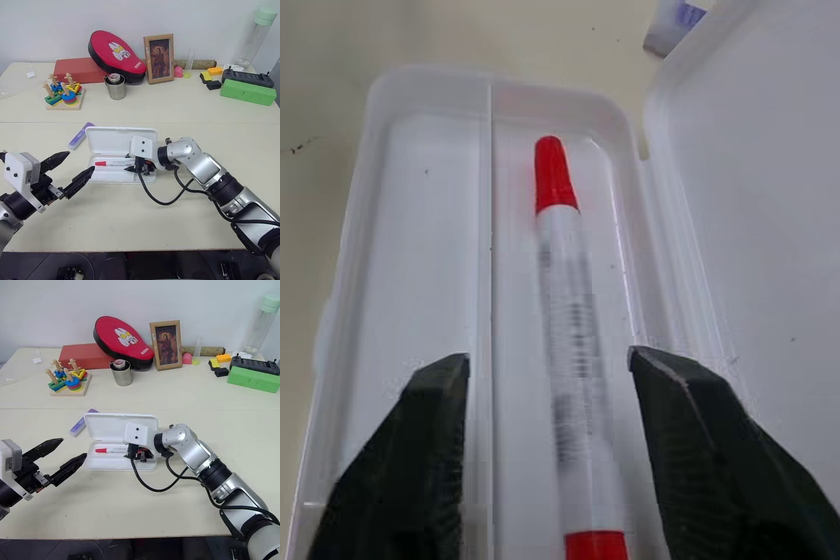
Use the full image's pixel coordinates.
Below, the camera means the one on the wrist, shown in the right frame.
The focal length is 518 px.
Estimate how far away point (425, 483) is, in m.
0.064
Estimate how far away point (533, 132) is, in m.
0.181
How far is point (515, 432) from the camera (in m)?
0.126
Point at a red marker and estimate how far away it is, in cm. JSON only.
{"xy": [576, 355], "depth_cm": 13.0}
